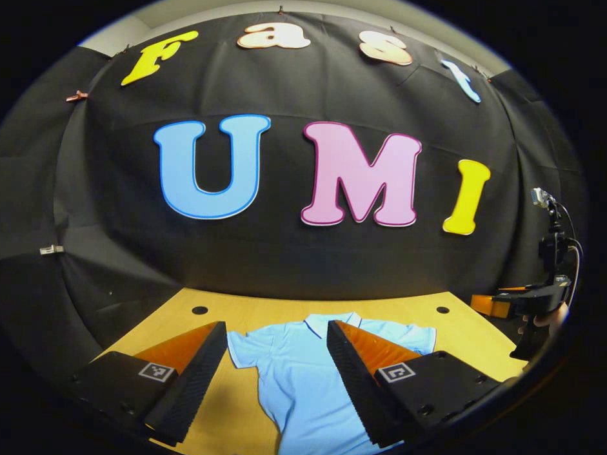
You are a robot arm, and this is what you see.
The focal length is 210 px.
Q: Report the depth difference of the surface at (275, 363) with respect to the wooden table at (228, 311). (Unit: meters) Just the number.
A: -0.194
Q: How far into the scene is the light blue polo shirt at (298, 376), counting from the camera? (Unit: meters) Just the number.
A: 0.314
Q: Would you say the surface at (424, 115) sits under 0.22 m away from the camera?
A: No.
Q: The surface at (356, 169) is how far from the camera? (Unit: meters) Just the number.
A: 0.508
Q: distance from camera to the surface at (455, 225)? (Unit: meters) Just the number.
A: 0.562
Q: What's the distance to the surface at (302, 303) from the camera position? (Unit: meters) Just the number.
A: 0.648
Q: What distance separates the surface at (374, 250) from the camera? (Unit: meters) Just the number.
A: 0.586
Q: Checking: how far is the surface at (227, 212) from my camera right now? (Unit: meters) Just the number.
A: 0.511
